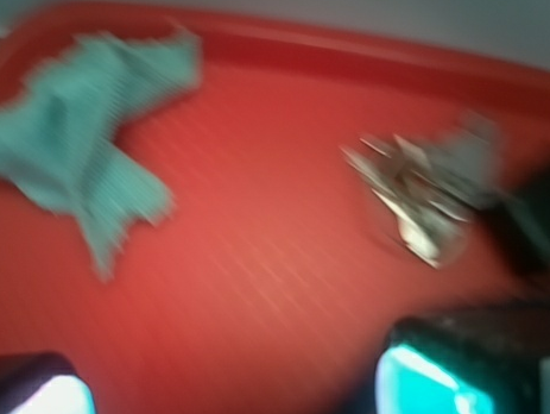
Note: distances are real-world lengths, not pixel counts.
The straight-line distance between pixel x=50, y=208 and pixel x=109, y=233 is 3.0 centimetres.
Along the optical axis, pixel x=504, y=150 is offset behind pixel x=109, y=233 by 2.5 centimetres.
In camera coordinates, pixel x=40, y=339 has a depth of 14.9 centimetres.
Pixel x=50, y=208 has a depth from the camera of 16.4 centimetres.
